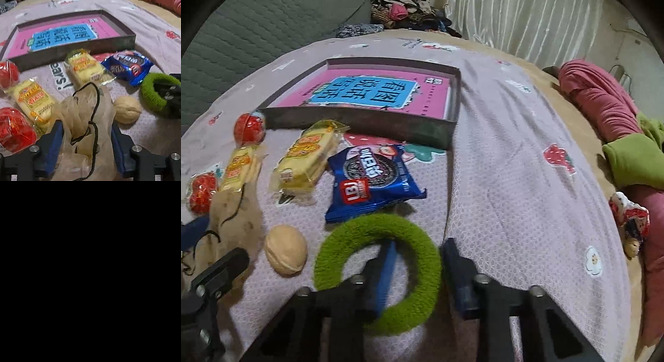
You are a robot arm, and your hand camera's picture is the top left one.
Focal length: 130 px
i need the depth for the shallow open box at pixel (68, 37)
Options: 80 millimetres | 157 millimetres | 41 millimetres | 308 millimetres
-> 308 millimetres
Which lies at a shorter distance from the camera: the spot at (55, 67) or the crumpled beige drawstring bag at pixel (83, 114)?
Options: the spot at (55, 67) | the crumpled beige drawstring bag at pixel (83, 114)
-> the crumpled beige drawstring bag at pixel (83, 114)
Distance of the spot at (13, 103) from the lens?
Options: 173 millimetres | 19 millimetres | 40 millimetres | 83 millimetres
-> 173 millimetres
